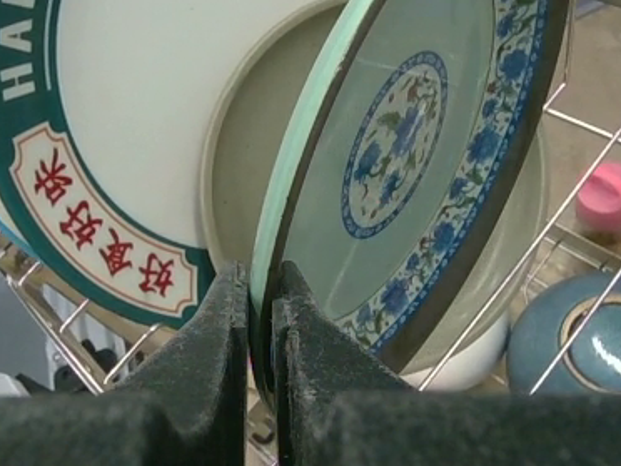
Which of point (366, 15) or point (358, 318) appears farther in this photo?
point (358, 318)

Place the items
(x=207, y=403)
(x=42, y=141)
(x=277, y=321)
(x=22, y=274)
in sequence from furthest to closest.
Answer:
(x=22, y=274)
(x=42, y=141)
(x=277, y=321)
(x=207, y=403)

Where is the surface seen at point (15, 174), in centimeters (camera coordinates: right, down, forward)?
(-8.3, -1.6, 17.8)

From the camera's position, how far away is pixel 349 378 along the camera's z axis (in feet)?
0.28

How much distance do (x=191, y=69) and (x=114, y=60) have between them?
2.6 cm

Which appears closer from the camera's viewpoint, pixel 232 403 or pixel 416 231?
pixel 232 403

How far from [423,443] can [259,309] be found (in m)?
0.09

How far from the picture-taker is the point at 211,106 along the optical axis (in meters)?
0.21

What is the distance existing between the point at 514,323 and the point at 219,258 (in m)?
0.34

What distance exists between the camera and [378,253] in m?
0.21

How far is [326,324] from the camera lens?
105 millimetres

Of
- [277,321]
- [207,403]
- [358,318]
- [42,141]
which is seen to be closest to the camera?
[207,403]

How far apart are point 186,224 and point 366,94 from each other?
9.2cm

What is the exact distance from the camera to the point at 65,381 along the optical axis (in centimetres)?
64.4

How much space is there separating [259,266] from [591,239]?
0.44 meters

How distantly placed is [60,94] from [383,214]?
0.10m

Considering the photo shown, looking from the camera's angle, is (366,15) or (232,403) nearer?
(232,403)

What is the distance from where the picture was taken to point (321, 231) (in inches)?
6.72

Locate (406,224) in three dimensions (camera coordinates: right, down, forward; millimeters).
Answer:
(30, -3, 213)

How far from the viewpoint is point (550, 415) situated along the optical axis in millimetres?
35

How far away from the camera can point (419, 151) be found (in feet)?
0.66

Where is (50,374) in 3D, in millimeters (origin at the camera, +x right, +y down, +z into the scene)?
(-273, 149, 678)

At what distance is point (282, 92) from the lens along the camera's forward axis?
0.714 feet
